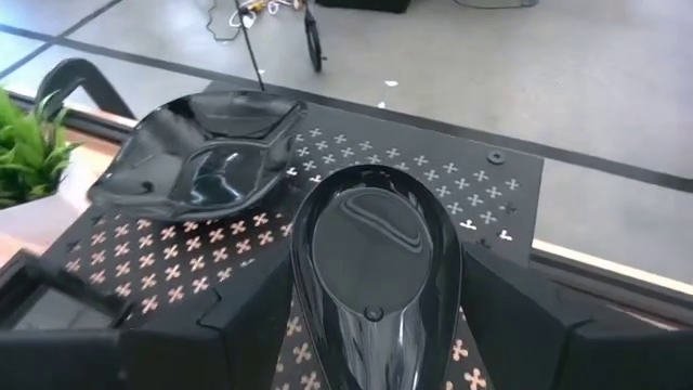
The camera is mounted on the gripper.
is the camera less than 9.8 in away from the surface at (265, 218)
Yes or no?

Yes

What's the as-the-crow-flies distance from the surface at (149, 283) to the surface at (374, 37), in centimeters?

Approx. 211.2 cm

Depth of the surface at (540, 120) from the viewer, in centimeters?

Approx. 155.9 cm

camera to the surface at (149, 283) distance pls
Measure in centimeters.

Approx. 15.8 cm

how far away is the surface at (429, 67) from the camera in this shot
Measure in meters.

Approx. 1.823 m

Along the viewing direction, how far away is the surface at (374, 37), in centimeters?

Approx. 202.1 cm

